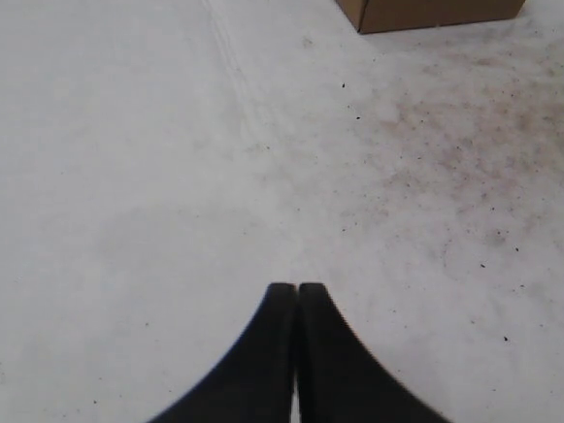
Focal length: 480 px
distance camera to pixel <381, 218>	25.7 cm
pixel <158, 266> distance to camera	22.9 cm
closer one (pixel <246, 90>, pixel <132, 245>)	pixel <132, 245>
depth to pixel <533, 327>	22.4 cm
